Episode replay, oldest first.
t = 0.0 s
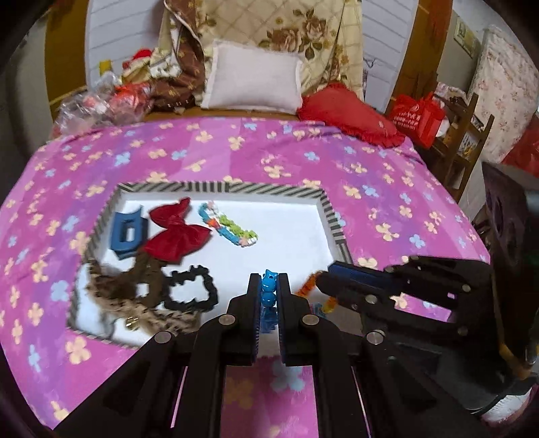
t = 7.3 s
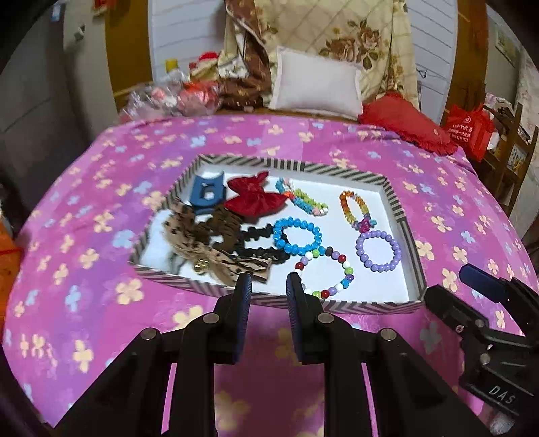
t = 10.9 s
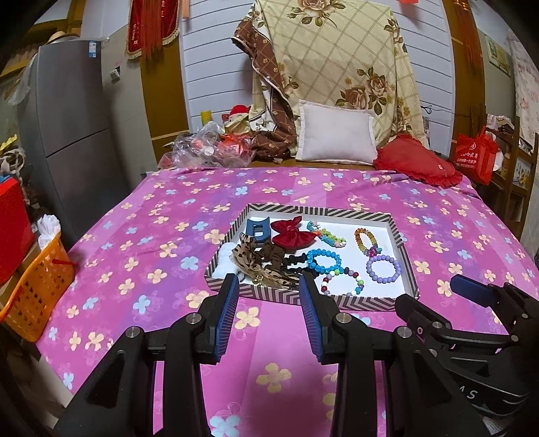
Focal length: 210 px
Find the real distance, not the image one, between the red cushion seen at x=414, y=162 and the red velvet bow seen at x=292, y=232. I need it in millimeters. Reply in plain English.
The Euclidean distance from the red cushion seen at x=414, y=162 to the red velvet bow seen at x=292, y=232 measures 673 millimeters.
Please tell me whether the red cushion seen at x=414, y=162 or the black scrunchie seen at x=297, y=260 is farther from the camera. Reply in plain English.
Checking the red cushion seen at x=414, y=162 against the black scrunchie seen at x=297, y=260, the farther from the camera turns out to be the red cushion.
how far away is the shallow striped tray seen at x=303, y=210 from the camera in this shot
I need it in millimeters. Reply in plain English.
The picture puts the shallow striped tray seen at x=303, y=210 at a depth of 445 millimeters.
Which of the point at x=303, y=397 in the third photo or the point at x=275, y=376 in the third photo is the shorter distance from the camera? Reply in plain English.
Between the point at x=303, y=397 in the third photo and the point at x=275, y=376 in the third photo, the one closer to the camera is the point at x=303, y=397 in the third photo.
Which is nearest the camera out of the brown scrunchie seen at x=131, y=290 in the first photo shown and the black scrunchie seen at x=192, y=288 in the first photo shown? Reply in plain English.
Of the brown scrunchie seen at x=131, y=290 in the first photo shown and the black scrunchie seen at x=192, y=288 in the first photo shown, the one in front from the camera's view is the brown scrunchie.
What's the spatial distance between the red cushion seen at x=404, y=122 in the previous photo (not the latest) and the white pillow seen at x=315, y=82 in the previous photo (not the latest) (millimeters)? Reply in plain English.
The red cushion seen at x=404, y=122 in the previous photo (not the latest) and the white pillow seen at x=315, y=82 in the previous photo (not the latest) sit about 399 millimeters from each other.
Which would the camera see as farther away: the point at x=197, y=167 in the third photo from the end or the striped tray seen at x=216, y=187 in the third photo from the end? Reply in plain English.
Measured from the camera, the farther of the point at x=197, y=167 in the third photo from the end and the striped tray seen at x=216, y=187 in the third photo from the end is the point at x=197, y=167 in the third photo from the end.
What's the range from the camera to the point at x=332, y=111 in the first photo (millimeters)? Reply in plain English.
From the lens, the point at x=332, y=111 in the first photo is about 629 millimeters away.
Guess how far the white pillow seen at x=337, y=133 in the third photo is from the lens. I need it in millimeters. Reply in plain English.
The white pillow seen at x=337, y=133 in the third photo has a depth from the camera of 890 millimeters.
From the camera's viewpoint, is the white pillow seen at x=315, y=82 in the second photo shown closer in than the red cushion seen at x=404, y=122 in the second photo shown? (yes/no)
no
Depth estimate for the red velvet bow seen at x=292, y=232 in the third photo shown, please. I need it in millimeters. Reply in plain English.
The red velvet bow seen at x=292, y=232 in the third photo shown has a depth from the camera of 393 millimeters.
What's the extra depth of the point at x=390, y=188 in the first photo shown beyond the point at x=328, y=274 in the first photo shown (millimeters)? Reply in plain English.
Seen from the camera, the point at x=390, y=188 in the first photo shown lies further off than the point at x=328, y=274 in the first photo shown by about 287 millimeters.
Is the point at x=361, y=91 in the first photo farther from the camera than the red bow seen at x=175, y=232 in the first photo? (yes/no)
yes
